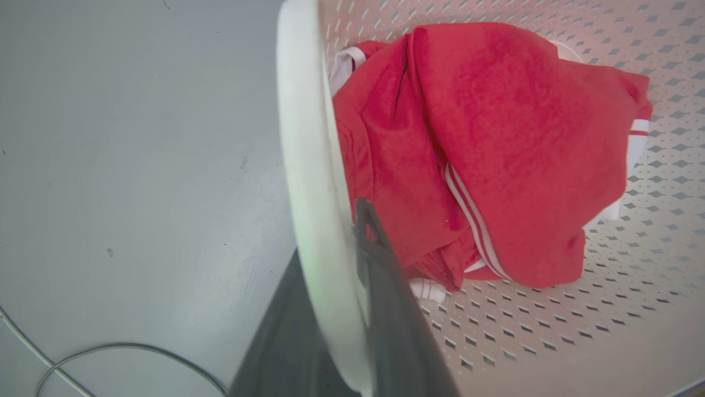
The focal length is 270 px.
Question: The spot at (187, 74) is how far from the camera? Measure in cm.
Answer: Maybe 42.0 centimetres.

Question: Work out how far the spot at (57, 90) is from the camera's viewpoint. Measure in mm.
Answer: Approximately 396 millimetres.

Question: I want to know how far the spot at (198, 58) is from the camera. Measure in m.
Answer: It's about 0.427 metres away.

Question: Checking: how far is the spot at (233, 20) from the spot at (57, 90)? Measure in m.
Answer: Roughly 0.299 metres in a straight line.

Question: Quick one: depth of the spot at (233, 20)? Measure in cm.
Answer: Around 43.9 centimetres.

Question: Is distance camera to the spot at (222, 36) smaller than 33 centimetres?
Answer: no

